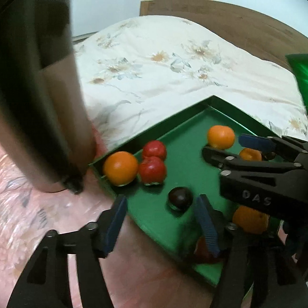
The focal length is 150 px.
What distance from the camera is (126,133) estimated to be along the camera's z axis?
9.18 inches

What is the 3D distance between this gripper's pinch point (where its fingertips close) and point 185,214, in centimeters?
4.7

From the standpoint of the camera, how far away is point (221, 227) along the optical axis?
0.223 feet

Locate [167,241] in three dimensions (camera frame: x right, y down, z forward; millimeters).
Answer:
(13, 91, 131)

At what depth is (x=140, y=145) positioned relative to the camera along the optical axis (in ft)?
0.672

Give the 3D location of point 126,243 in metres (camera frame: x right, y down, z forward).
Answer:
(-0.028, 0.089, 0.123)

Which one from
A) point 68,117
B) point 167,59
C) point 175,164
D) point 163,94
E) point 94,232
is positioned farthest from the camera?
point 167,59

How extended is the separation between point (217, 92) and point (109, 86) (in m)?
0.289

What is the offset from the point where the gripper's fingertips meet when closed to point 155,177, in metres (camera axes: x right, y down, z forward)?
(-0.003, -0.014, 0.032)

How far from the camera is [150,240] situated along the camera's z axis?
125 millimetres

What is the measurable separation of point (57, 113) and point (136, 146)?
11.3cm

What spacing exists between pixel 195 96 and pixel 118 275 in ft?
1.208

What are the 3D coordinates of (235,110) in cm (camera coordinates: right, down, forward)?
(17.7, -9.9, 27.4)

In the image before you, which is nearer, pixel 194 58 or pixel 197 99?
pixel 197 99

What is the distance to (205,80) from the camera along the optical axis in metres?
0.390

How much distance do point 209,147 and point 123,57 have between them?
543 mm

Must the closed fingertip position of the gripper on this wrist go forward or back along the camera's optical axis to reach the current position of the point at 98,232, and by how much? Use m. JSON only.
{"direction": "back", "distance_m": 0.060}

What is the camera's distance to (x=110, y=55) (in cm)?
51.6

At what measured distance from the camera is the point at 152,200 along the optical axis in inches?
6.38

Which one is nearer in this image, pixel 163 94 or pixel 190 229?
pixel 190 229

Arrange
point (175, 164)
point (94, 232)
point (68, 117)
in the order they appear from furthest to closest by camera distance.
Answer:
1. point (175, 164)
2. point (68, 117)
3. point (94, 232)

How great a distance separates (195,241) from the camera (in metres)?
0.131

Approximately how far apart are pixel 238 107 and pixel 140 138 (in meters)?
0.281

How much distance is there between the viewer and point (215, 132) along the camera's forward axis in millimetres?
196

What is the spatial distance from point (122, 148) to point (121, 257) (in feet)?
0.418

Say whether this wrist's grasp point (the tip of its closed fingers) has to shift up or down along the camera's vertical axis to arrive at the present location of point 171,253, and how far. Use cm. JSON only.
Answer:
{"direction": "down", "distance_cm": 4.3}
